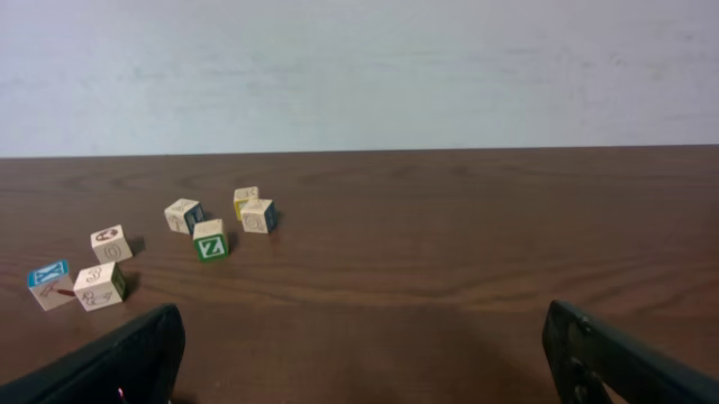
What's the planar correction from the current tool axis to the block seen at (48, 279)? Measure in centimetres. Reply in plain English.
To center the block seen at (48, 279) on the tool axis, the gripper moves 28.2 cm to the left and 13.2 cm down.

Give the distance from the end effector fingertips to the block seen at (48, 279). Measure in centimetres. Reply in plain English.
The gap from the gripper tips to the block seen at (48, 279) is around 36.8 cm.

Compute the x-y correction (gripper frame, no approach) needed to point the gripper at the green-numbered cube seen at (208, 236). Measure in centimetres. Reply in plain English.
The in-plane displacement from the gripper axis to the green-numbered cube seen at (208, 236) amounts to 15.3 cm to the left and 11.7 cm down.

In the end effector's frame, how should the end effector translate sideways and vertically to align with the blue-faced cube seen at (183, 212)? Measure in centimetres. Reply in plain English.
In gripper coordinates, pointing the fingers straight at the blue-faced cube seen at (183, 212) calls for a shift of 20.0 cm to the left and 11.5 cm down.

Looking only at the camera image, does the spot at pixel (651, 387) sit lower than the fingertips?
Yes.

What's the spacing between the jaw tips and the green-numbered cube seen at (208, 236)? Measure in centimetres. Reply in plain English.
From the end effector fingertips to the green-numbered cube seen at (208, 236) it is 31.7 cm.

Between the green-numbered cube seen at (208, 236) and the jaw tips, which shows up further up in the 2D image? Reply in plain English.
The green-numbered cube seen at (208, 236) is further up in the 2D image.

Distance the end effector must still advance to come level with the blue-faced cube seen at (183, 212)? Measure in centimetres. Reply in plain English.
Along where the gripper points, the separation between its tips and the blue-faced cube seen at (183, 212) is 30.0 cm.

